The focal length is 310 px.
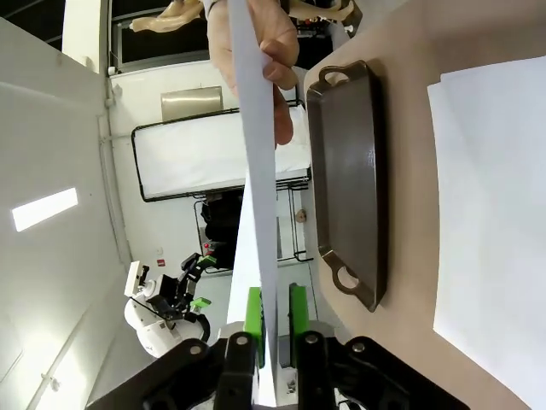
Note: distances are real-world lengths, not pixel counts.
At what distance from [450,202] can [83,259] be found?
3274mm

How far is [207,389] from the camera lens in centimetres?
9.1

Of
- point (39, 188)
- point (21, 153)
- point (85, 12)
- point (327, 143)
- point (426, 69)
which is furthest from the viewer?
point (85, 12)

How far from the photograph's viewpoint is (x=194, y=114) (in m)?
3.770

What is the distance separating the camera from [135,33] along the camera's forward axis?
3.487 m

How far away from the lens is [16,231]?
1.693 metres

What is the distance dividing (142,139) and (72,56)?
159.5 centimetres

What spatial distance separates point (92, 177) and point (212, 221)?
5.320 feet

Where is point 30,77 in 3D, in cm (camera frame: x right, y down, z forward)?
(-208.9, -116.9, 183.7)

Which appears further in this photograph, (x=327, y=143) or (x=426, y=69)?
(x=327, y=143)

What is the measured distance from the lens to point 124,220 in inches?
155.16

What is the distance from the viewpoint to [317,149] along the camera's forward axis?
662mm

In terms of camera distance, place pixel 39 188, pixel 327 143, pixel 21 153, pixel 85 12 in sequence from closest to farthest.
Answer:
pixel 327 143 < pixel 21 153 < pixel 39 188 < pixel 85 12

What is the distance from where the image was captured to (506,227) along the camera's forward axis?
21.7 centimetres

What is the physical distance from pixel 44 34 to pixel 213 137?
120.96 inches

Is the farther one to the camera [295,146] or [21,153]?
[295,146]

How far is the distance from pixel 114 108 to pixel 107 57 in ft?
2.597

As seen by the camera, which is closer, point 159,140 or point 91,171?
point 91,171

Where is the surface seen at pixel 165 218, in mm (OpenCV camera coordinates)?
(-1474, 58, 4014)

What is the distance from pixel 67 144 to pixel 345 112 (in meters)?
3.105

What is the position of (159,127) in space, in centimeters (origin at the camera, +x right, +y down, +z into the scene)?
(-145.2, -108.6, 359.4)

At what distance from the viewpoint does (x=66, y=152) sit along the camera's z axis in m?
2.584

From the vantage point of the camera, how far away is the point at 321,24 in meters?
2.410
